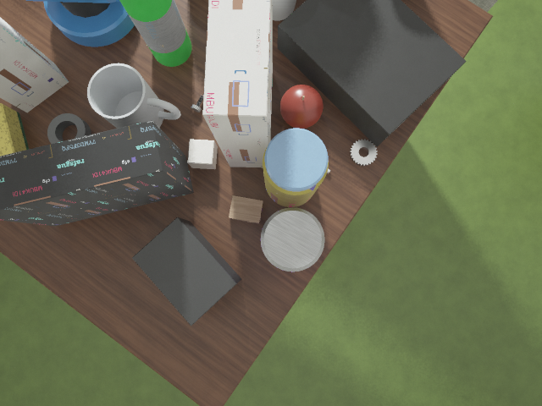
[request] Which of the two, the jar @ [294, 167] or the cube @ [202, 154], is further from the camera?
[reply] The cube.
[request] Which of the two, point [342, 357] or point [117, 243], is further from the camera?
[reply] Point [342, 357].
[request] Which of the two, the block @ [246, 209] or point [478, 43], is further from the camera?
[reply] Point [478, 43].
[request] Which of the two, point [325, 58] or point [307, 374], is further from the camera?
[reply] Point [307, 374].
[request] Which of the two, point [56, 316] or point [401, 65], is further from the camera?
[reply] Point [56, 316].
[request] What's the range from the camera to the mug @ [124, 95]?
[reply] ~0.570 m.
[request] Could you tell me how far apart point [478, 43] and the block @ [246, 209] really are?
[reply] ~1.461 m.
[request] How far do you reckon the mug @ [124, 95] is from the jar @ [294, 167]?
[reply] ~0.314 m.
